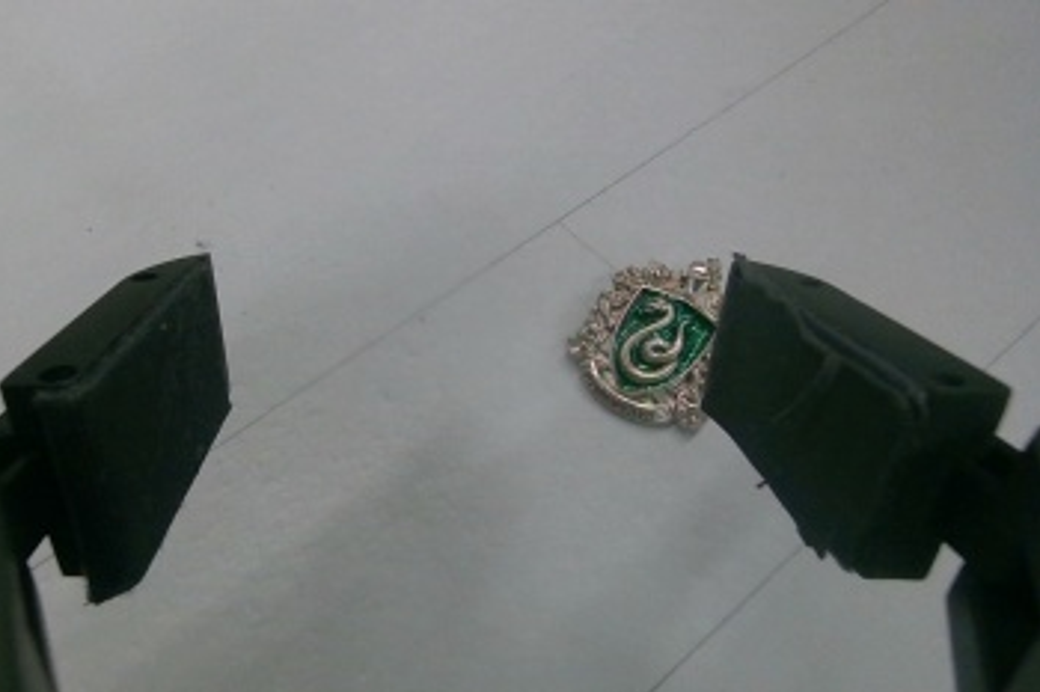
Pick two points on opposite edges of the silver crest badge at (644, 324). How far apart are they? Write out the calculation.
Actual size ≈ 3.6 cm
Edges: (630, 417), (654, 262)
Size in pixels = √((654 − 630)² + (417 − 262)²) = 157 px
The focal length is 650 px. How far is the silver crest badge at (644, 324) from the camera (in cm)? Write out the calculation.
Depth = focal length × actual size ÷ size in pixels = 650 × 3.6 ÷ 157 = 14.9 cm
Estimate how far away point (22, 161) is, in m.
0.207
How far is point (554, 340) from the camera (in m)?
0.156
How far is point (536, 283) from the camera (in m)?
0.164
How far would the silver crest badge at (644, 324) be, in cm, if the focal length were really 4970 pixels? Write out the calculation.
Depth = focal length × actual size ÷ size in pixels = 4970 × 3.6 ÷ 157 = 114.0 cm
